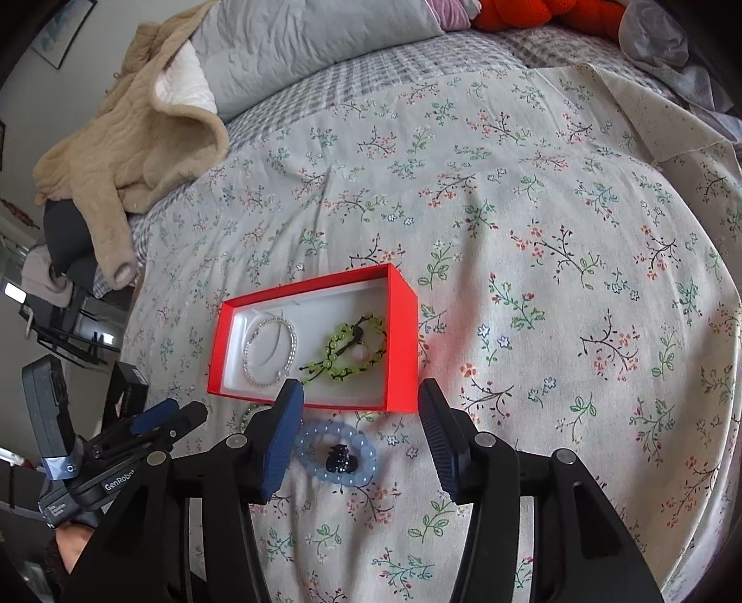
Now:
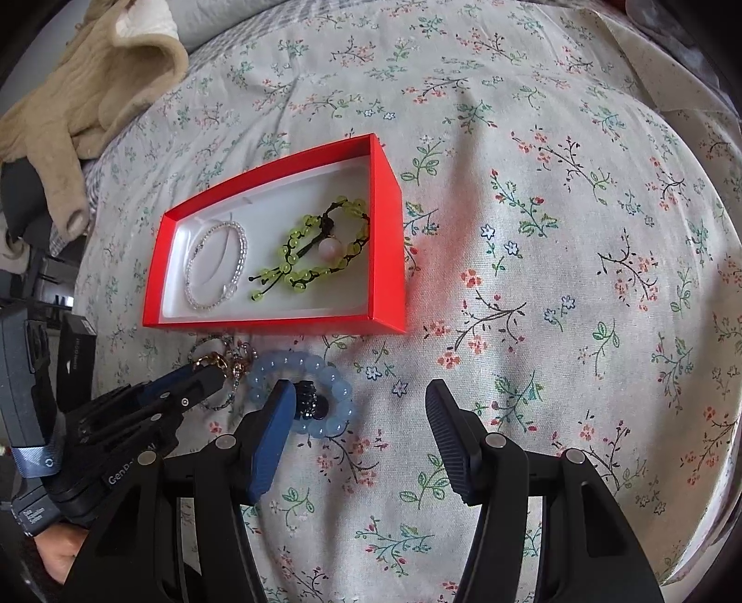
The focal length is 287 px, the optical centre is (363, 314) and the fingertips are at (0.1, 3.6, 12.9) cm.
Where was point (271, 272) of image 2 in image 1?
[316, 365]
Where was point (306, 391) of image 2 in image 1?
[341, 452]
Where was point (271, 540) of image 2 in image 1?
[302, 566]
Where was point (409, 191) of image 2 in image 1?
[424, 295]
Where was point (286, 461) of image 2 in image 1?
[322, 502]
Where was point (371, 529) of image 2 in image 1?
[385, 558]
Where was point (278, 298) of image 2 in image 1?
[322, 386]
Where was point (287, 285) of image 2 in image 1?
[328, 377]
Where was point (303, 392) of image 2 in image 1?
[339, 453]
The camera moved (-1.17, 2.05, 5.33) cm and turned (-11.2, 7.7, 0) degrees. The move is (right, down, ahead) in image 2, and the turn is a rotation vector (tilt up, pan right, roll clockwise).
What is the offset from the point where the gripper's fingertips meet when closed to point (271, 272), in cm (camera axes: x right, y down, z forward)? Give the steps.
Same point in image 1: (316, 365)
Lens distortion: too large to triangulate
Depth by eye ≈ 15.1 cm
Right of the camera ≈ -5.1 cm
Down from the camera ≈ -2.3 cm
Offset = (right, down, depth) − fingertips = (-5.1, -2.3, 15.1) − (0.1, 3.6, 12.9) = (-5.2, -5.9, 2.2) cm
If I closed now, would that point be between the fingertips? no
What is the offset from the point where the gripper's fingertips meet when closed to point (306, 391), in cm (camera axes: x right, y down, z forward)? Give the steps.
Same point in image 1: (341, 452)
Lens distortion: small
Corrected for the turn = (341, 452) rotated by (11.2, -7.7, 0) degrees = (304, 390)
Parallax in x = 304 − 306 = -2 px, too small to triangulate
Depth by eye ≈ 16.1 cm
Right of the camera ≈ -3.3 cm
Down from the camera ≈ 4.5 cm
Offset = (right, down, depth) − fingertips = (-3.3, 4.5, 16.1) − (0.1, 3.6, 12.9) = (-3.4, 0.9, 3.2) cm
If I closed now, would that point be between the fingertips? no
